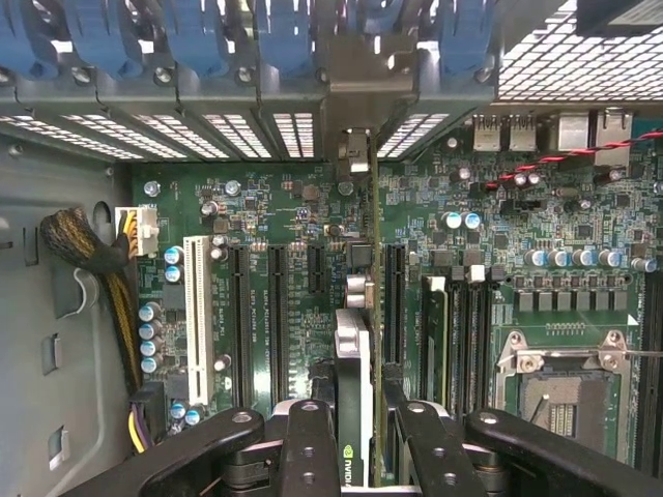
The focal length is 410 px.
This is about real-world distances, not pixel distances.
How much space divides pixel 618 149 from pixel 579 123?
2.2 cm

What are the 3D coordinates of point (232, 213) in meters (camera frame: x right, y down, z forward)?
(-0.051, -0.021, 0.213)

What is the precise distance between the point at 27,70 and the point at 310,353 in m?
0.169

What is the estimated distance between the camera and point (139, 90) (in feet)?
0.334

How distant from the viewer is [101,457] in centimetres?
19.0

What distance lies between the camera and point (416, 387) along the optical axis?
221 millimetres

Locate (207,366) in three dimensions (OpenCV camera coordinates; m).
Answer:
(-0.063, 0.058, 0.209)

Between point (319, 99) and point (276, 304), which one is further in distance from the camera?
point (276, 304)

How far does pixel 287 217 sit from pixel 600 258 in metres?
0.169

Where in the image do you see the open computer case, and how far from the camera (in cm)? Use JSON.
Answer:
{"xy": [41, 239], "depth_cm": 15.2}

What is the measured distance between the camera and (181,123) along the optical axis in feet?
0.419

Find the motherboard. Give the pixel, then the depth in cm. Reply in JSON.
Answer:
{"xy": [311, 208], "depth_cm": 21.4}

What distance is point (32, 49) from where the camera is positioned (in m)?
0.090

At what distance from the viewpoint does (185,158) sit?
0.653ft

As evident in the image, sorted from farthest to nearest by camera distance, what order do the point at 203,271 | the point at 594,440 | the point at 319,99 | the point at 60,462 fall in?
1. the point at 594,440
2. the point at 203,271
3. the point at 60,462
4. the point at 319,99

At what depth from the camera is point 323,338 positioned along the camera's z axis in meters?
0.219

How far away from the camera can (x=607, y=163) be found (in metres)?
0.187

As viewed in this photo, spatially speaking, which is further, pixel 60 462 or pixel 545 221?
pixel 545 221

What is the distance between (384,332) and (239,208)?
100mm

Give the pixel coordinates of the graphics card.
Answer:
(352, 357)
